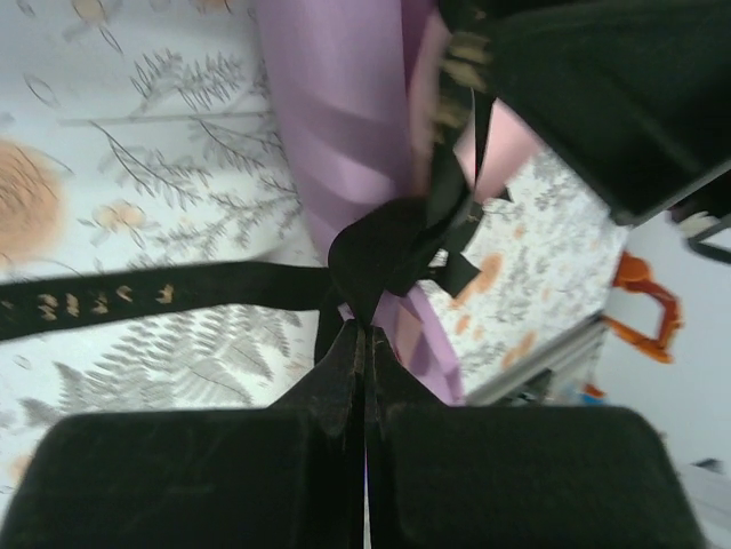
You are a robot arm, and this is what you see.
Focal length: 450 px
How far is the ribbon seen at column 171, row 291 from where the picture was taken, in cm? Roughly is fine. Use a full sentence.
Answer: The ribbon seen at column 171, row 291 has a depth from the camera of 22 cm.
What is the distance between the camera and the point at column 465, row 295, in cm? Roughly is fine. Use a full sentence.
Answer: In camera coordinates, the point at column 465, row 295 has a depth of 41 cm.
Which would the camera see as farther away: the point at column 266, row 79 or the point at column 62, row 168? Use a full sentence.
Answer: Checking the point at column 266, row 79 against the point at column 62, row 168, the farther from the camera turns out to be the point at column 266, row 79.
How far is the point at column 401, row 326 from where the picture was taken, in cm? Roughly is fine. Use a full sentence.
Answer: In camera coordinates, the point at column 401, row 326 has a depth of 27 cm.
I need to know which is nearer the camera, the point at column 178, row 62 or the point at column 458, row 65. Use a full sentence.
Answer: Of the point at column 178, row 62 and the point at column 458, row 65, the one in front from the camera's view is the point at column 458, row 65.
What's the depth to the point at column 364, row 325, in cm? Roughly is fine. Use a full sentence.
Answer: Relative to the camera, the point at column 364, row 325 sits at a depth of 14 cm.
